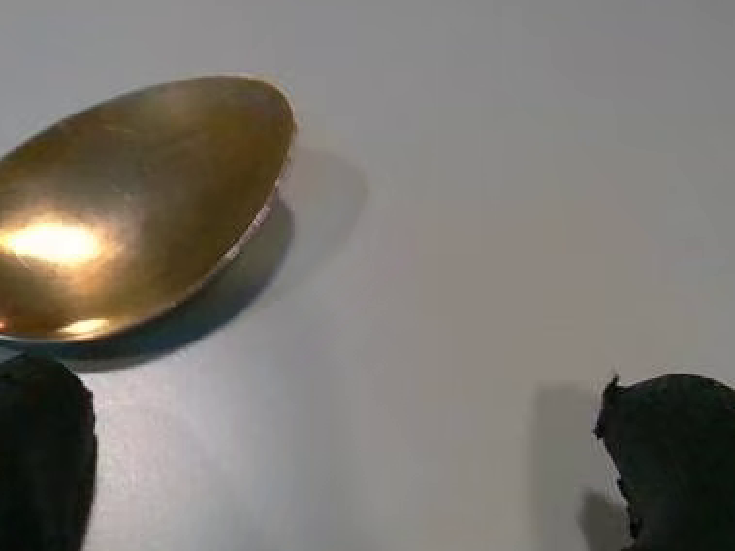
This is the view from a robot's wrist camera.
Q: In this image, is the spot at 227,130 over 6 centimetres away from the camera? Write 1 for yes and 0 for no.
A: 1
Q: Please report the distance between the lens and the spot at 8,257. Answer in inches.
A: 4.5 inches.
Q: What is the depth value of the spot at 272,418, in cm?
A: 11.3 centimetres.
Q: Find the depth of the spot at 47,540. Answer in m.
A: 0.077 metres.
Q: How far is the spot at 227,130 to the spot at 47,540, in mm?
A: 71 millimetres.
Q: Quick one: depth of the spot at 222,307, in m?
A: 0.125 metres.
